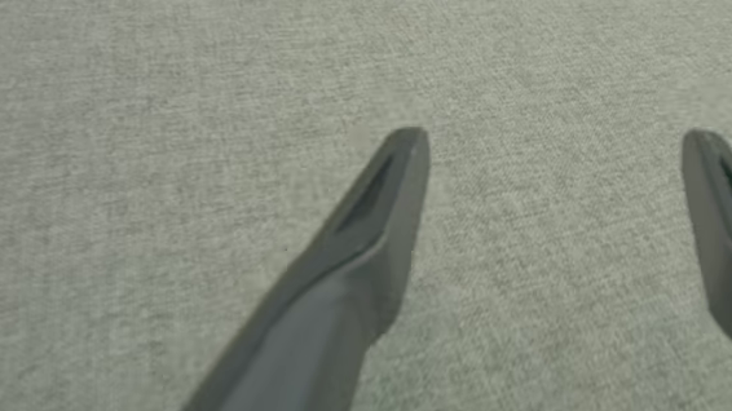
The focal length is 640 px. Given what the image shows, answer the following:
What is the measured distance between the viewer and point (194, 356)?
4.80 inches

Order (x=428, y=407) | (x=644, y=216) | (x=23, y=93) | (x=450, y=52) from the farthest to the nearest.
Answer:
1. (x=450, y=52)
2. (x=23, y=93)
3. (x=644, y=216)
4. (x=428, y=407)

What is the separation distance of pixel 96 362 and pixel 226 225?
33 mm

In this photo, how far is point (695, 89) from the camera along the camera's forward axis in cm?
18.2

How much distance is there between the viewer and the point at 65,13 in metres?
0.197

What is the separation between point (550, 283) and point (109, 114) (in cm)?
11.0

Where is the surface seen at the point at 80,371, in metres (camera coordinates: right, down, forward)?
(-0.045, 0.026, 0.120)

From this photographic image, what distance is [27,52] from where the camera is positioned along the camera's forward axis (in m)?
0.182

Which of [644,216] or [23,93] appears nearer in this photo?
[644,216]

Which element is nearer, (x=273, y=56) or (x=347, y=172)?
(x=347, y=172)

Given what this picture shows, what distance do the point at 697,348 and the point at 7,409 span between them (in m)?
0.120

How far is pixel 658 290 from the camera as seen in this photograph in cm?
13.0

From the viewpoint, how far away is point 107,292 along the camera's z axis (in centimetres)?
13.1

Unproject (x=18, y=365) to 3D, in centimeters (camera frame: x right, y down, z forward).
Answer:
(-5.4, 2.5, 12.1)

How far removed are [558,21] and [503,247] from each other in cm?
10.9

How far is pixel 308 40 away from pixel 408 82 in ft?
0.112

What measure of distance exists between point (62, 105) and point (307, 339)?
117 millimetres

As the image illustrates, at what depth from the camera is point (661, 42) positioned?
0.203m

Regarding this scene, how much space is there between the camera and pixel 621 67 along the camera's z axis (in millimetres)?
189

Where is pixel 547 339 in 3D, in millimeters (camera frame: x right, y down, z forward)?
(35, 27, 123)

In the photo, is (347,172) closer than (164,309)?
No

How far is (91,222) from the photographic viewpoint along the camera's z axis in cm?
14.1

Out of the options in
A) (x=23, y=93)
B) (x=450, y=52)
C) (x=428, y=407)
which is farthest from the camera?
(x=450, y=52)
